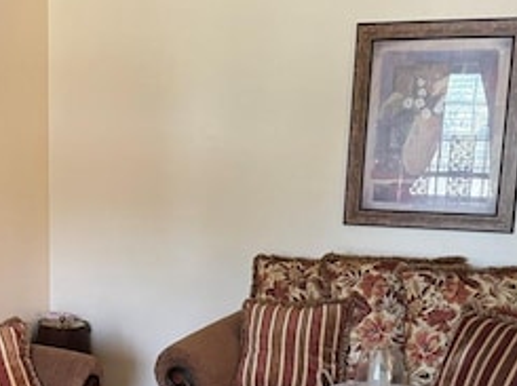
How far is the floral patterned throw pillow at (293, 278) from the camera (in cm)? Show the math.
Opposite edges: (251, 276), (326, 281)
Actual size: about 31.9 cm
Apparent size = sqrt((326 - 251)^2 + (281 - 276)^2) = 75 px
Focal length: about 950 px
Distance from the camera = focal length * actual size / apparent size = 950 * 31.9 / 75 = 404.1 cm
